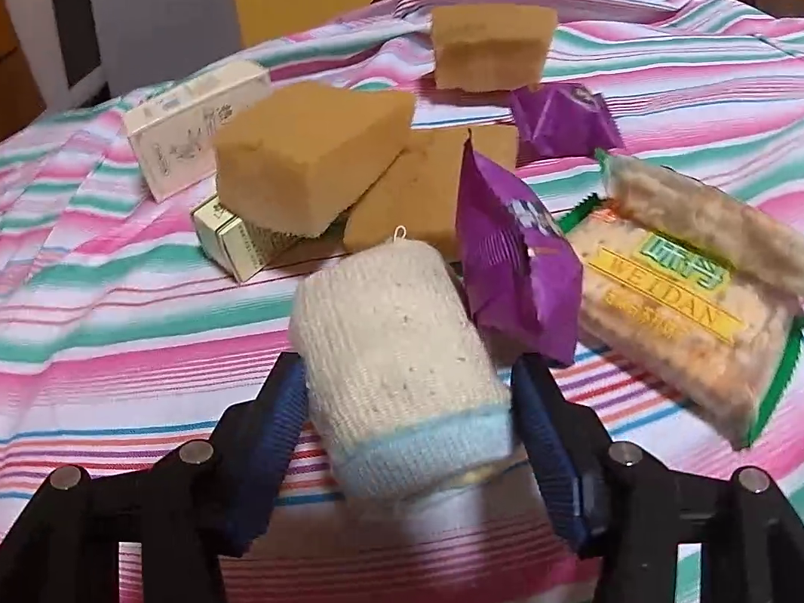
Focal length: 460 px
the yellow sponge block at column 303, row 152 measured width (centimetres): 7
